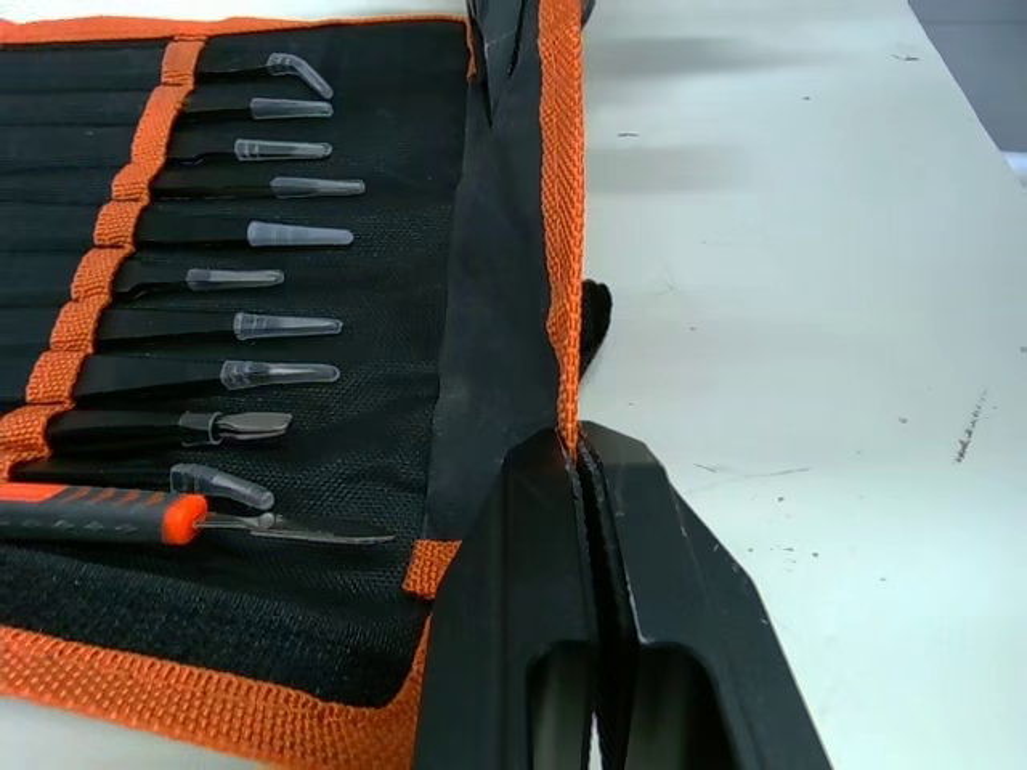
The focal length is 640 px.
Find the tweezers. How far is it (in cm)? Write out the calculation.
Position in the image: (241, 283)
Opposite edges: (114, 279), (283, 279)
Span in the image = 283 − 114 = 169 px
Physical span ≈ 4.1 cm
Distance = focal length × physical span ÷ span in the image = 640 × 4.1 ÷ 169 = 15.5 cm
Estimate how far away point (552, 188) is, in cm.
13.4
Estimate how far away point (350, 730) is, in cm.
8.9
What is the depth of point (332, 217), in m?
0.158
